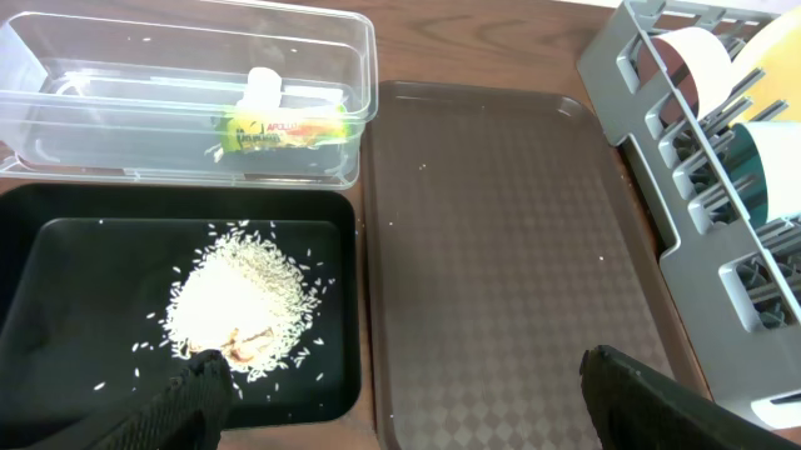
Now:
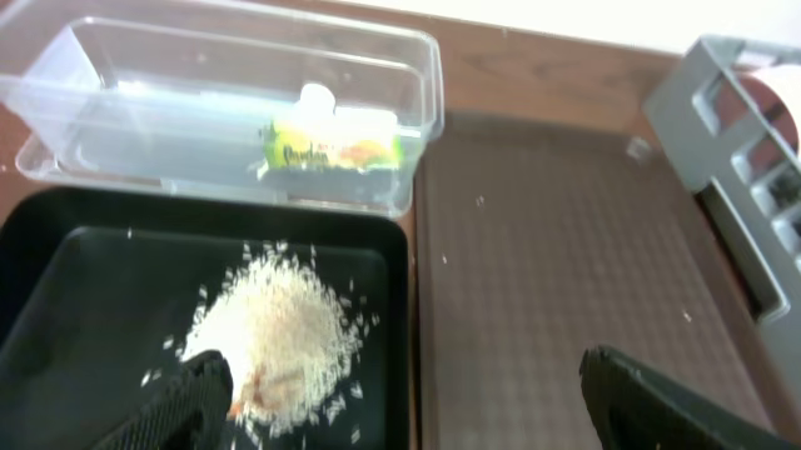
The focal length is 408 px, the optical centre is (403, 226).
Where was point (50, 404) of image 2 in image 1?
[55, 373]
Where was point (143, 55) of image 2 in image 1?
[86, 44]
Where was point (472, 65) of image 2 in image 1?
[415, 31]
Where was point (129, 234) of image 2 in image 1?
[101, 221]
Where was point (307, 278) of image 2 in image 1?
[269, 249]
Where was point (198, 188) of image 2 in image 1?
[159, 173]
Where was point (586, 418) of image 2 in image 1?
[512, 347]
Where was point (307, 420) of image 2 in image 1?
[278, 369]
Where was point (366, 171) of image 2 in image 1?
[315, 148]
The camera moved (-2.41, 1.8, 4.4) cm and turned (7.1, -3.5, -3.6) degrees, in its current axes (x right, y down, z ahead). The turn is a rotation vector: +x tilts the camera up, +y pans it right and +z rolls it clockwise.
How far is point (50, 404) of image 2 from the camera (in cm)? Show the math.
In image 1: (55, 373)
Lens distortion: small
Corrected for the turn = (55, 373) rotated by (-7.1, 3.5, 3.6) degrees = (70, 402)
Disparity in x = 70 - 50 = 20 px
Pixels from centre = 70 - 403 = -333 px
Depth = (focal length * move right - pixels from centre * move ahead) / disparity = (408 * (-2.41) - (-333) * 4.4) / 20 = (-983.28 - (-1465.2)) / 20 = 481.92 / 20 = 24.1 cm
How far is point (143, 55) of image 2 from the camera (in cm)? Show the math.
In image 1: (86, 44)
Lens distortion: small
Corrected for the turn = (86, 44) rotated by (-7.1, 3.5, 3.6) degrees = (147, 91)
Disparity in y = 91 - 55 = 36 px
Pixels from centre = 91 - 226 = -135 px
Depth = (focal length * move down - pixels from centre * move ahead) / disparity = (408 * 1.8 - (-135) * 4.4) / 36 = (734.4 - (-594)) / 36 = 1328.4 / 36 = 36.9 cm
